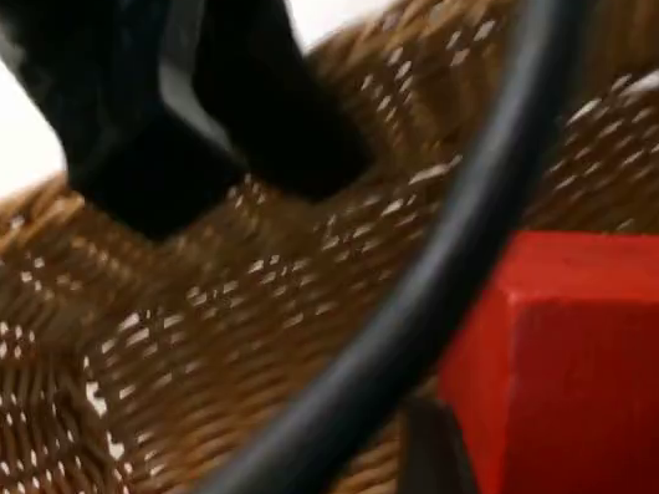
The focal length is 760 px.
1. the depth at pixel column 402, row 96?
23cm
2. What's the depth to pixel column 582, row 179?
27cm
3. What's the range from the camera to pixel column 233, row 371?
28cm
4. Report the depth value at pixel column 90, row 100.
12cm
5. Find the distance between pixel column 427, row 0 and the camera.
21cm
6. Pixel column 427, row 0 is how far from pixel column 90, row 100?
12cm
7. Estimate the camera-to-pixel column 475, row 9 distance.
21cm
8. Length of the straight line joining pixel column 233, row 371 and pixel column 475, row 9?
15cm
